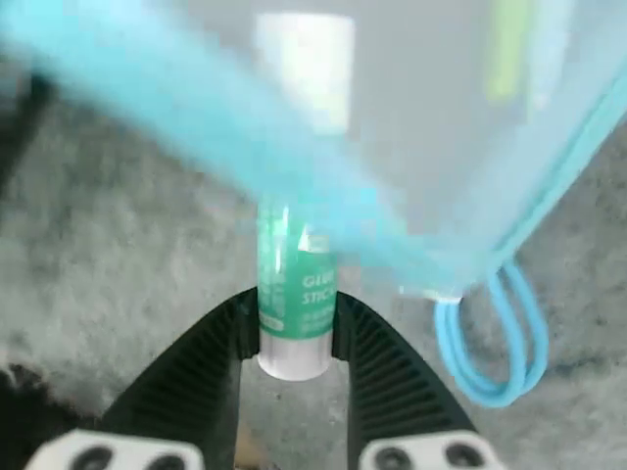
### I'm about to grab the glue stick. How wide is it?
2 cm

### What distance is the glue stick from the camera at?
11 cm

